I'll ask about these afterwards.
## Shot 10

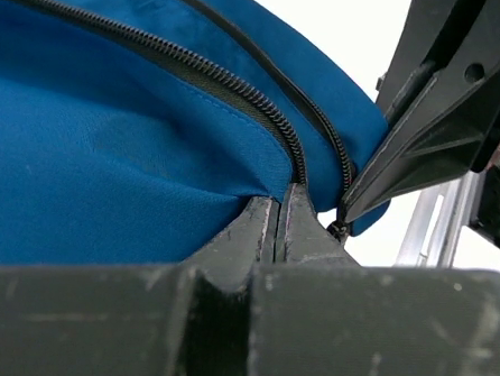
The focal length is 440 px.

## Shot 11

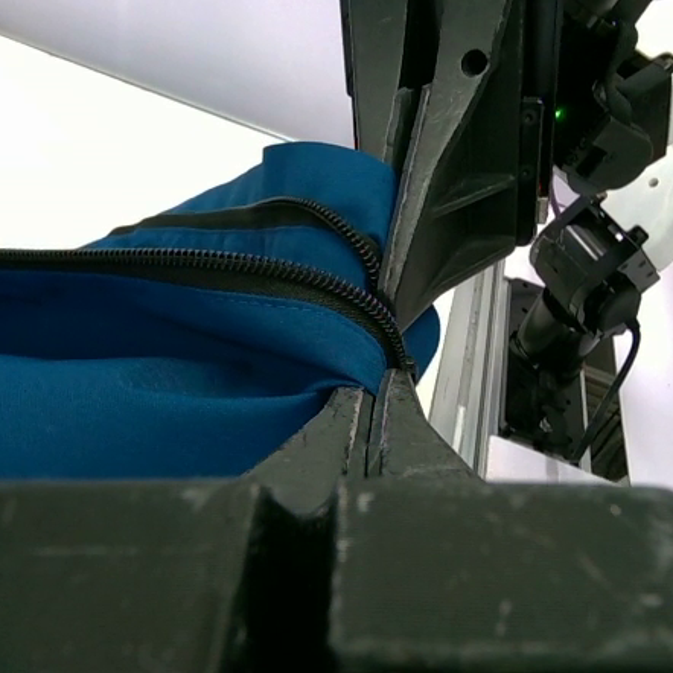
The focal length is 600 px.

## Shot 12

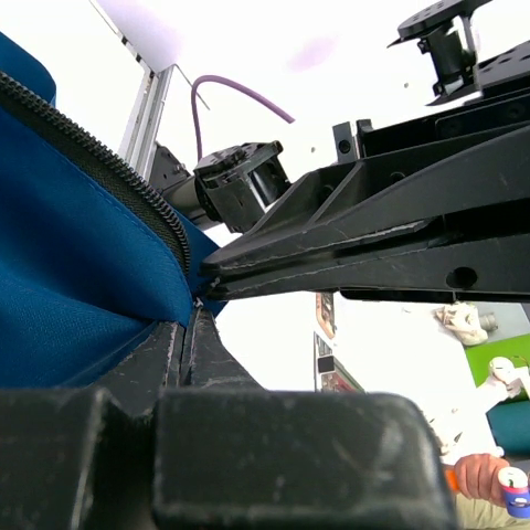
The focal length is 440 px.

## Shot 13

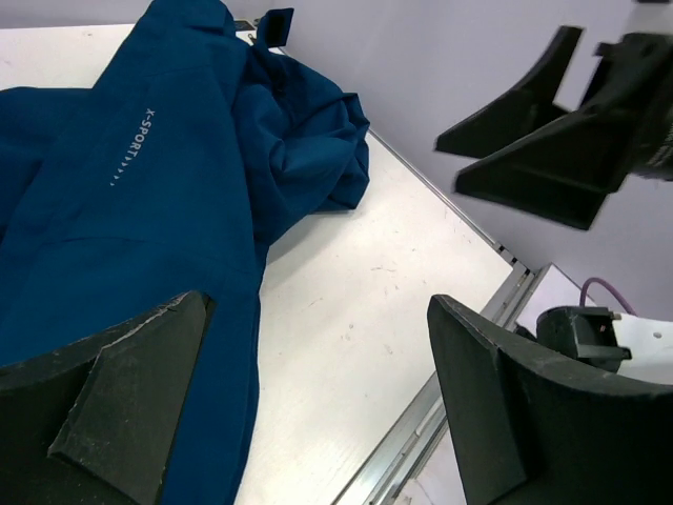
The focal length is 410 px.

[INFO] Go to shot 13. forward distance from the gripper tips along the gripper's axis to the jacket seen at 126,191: 0.19 meters.
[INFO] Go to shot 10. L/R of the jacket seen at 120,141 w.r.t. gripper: Left.
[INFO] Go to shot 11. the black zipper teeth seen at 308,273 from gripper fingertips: 0.03 meters.
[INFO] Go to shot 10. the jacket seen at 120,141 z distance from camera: 0.13 meters.
